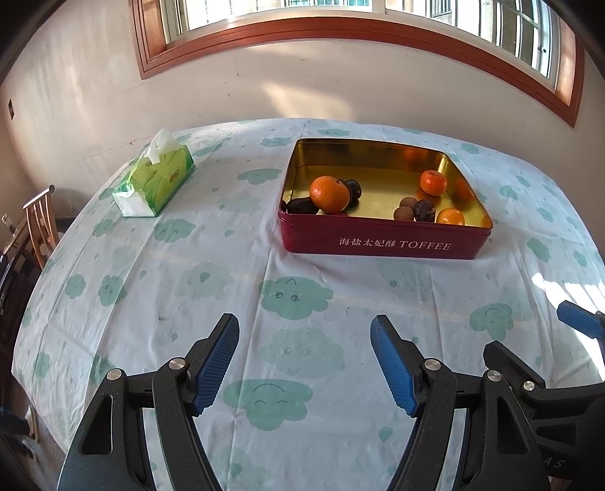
- I want to know how far point (324, 179) is from the camera.
- 0.228 metres
- Which one is deeper in the image, point (484, 334) or point (428, 212)?
- point (428, 212)
- Please report the distance between the lens and point (225, 186).
- 0.331 metres
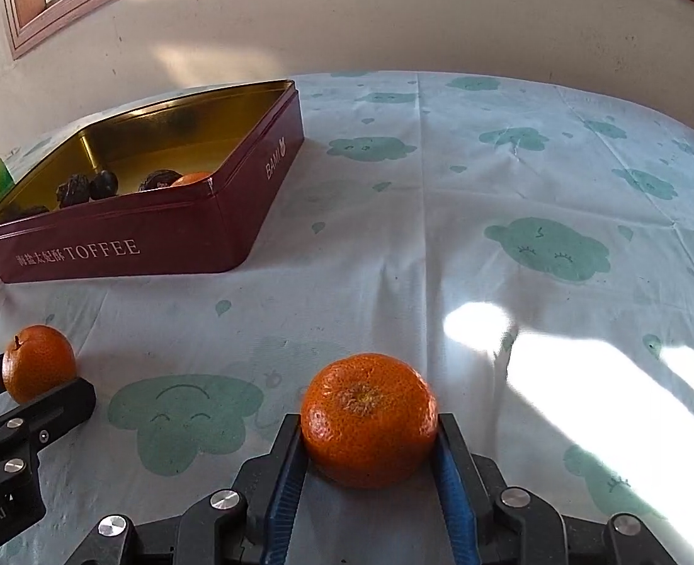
- I want to know how far point (396, 234) is from the camera.
- 0.198 metres
- Which one is deeper in the image, point (364, 224) or point (387, 433)?
- point (364, 224)
- Please report the distance between the lens and point (266, 502).
- 0.072 metres
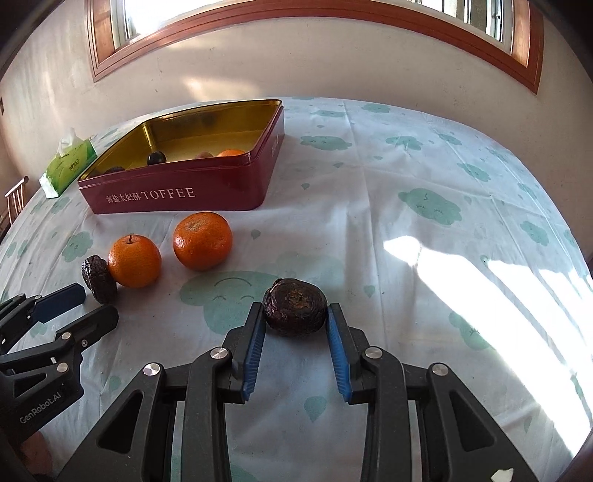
- I want to know how far point (221, 389) is from the camera.
- 0.061 metres
- Which one is deeper in the image, point (385, 192) or point (154, 286)?
- point (385, 192)
- Please report the distance between the lens and point (257, 65).
- 0.455 metres
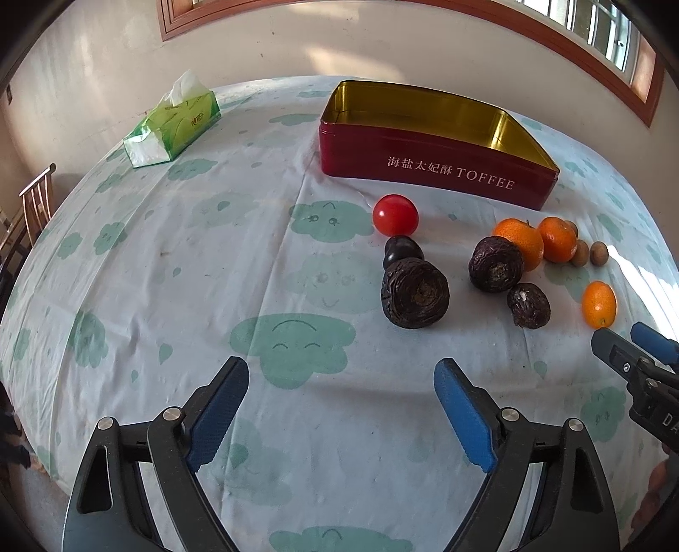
- I want to know how far point (226, 373) is from the camera.
- 0.093 metres
- Which one is deeper in the image, point (287, 262) or point (268, 105)?
- point (268, 105)
- Please report the distance between the lens and point (197, 99).
- 0.264 metres
